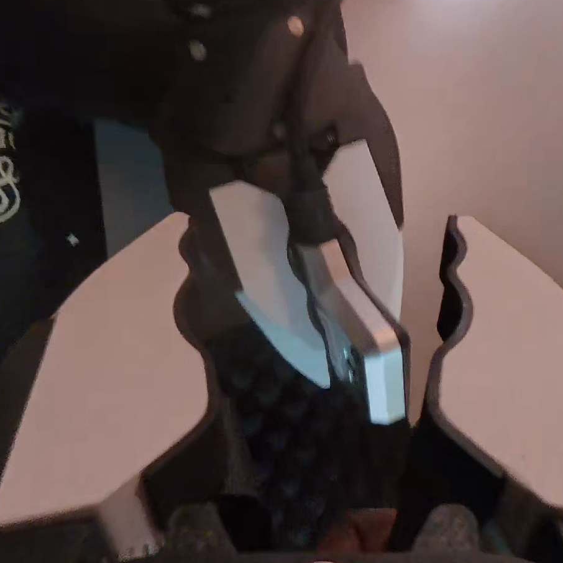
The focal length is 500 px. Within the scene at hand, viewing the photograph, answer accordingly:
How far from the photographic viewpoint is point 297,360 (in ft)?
0.688

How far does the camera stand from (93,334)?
0.091m

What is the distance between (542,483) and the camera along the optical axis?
6.3 cm

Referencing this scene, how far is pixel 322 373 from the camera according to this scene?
0.211m

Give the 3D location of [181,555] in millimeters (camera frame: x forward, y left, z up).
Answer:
(59, 10, -30)

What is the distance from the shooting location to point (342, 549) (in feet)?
0.790

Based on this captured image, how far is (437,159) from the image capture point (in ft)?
1.131

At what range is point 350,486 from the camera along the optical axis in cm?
25.7

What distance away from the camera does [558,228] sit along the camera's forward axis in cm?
35.8

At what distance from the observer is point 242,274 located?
196 mm

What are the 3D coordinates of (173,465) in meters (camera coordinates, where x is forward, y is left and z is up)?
(0.070, 0.014, -0.024)

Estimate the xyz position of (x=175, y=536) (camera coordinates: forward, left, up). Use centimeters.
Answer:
(6.1, 1.2, -2.9)
